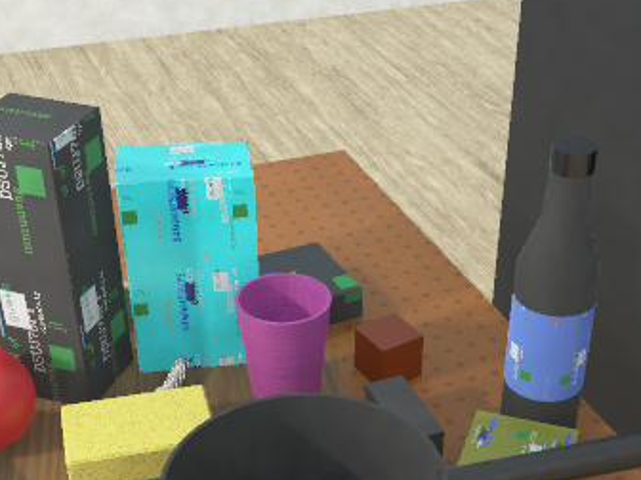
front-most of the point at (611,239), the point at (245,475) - the point at (245,475)
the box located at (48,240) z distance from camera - 30.9 inches
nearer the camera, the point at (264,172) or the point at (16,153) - the point at (16,153)
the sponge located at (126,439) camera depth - 30.3 inches
